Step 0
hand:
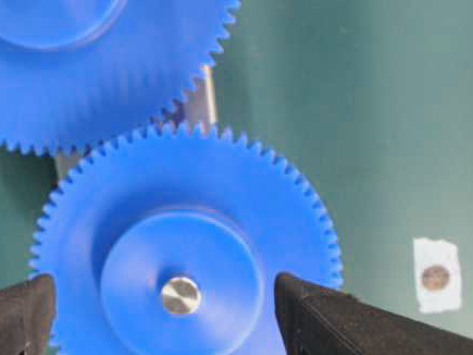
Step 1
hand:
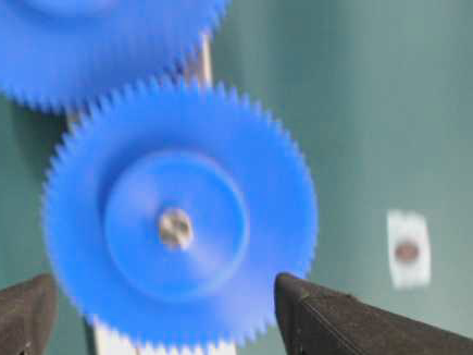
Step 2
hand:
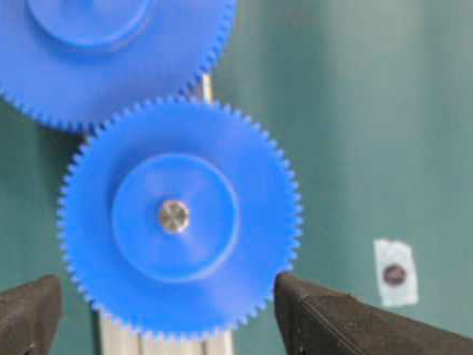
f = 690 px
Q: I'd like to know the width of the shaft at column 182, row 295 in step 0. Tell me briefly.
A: Around 0.5 inches across.
